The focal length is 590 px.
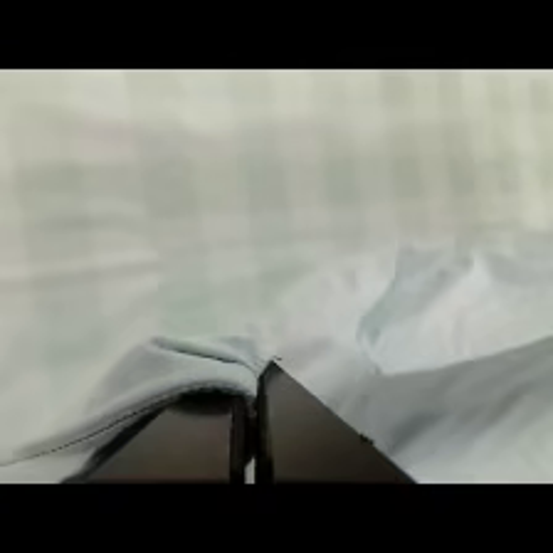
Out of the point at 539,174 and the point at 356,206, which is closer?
the point at 356,206

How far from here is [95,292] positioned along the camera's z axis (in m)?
0.355

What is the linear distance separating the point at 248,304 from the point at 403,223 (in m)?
0.179

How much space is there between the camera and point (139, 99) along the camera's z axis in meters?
0.380

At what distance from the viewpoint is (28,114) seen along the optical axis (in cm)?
34.0

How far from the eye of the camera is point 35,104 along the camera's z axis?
1.126 feet

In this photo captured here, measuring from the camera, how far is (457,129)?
22.31 inches

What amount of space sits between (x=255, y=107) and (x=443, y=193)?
21.2cm

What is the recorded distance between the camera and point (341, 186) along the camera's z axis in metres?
0.476

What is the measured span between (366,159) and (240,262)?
6.18 inches

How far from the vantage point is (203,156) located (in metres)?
0.405

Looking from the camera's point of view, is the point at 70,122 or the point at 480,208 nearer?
the point at 70,122

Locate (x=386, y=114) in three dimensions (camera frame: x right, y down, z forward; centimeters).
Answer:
(11.1, -14.8, 51.1)

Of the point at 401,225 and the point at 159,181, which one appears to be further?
the point at 401,225

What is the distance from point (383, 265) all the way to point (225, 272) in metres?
0.156

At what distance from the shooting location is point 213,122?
0.411 metres

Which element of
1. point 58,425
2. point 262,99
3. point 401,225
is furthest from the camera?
point 401,225

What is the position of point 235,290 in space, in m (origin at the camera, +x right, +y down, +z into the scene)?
(-0.015, 0.003, 0.411)

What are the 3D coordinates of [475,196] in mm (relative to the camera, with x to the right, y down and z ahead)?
(211, -87, 575)

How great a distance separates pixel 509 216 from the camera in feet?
1.987

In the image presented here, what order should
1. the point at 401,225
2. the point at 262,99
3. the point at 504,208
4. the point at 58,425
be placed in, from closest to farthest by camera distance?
the point at 58,425 → the point at 262,99 → the point at 401,225 → the point at 504,208

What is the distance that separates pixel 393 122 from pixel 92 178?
0.280 metres

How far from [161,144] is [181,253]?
72 mm
